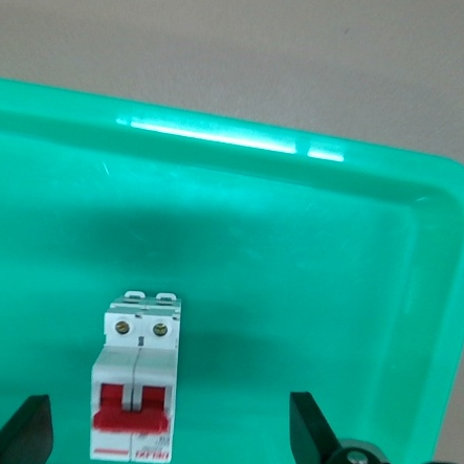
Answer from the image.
What's the approach-axis offset to the green tray @ (324, 259) from the fingertips? 7.1 cm.
distance left right from fingers to the green tray @ (324, 259)? Maybe 8.3 cm to the right.
My fingers vs the breaker @ (133, 400): how far apart, left to right? Around 1.6 cm to the left.
Give the up/down error between the gripper's forward axis and the green tray @ (324, 259), measured in the wrist camera view. Nudge it 4.8 cm up.
